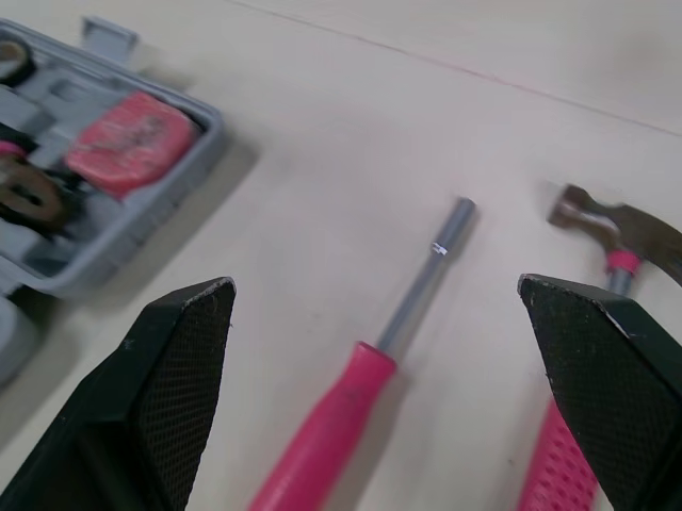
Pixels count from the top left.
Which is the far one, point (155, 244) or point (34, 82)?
Point (34, 82)
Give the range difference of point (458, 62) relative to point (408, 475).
10.9 centimetres
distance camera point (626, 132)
21.7 centimetres
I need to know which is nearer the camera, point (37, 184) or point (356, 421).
Point (356, 421)
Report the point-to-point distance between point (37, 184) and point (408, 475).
20.7 centimetres
